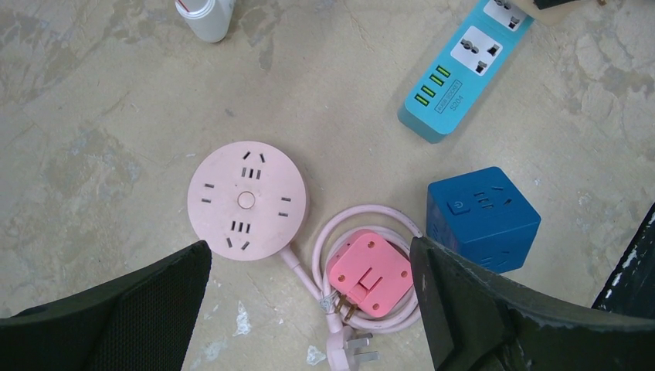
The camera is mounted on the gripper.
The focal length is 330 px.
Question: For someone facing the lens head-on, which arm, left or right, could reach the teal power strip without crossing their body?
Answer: left

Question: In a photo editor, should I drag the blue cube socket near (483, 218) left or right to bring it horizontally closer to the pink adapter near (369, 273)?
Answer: left

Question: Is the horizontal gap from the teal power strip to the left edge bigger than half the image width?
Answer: yes

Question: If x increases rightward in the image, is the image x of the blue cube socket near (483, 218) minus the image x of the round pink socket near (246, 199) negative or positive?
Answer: positive

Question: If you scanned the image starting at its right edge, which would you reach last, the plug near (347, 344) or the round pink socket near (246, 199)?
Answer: the round pink socket

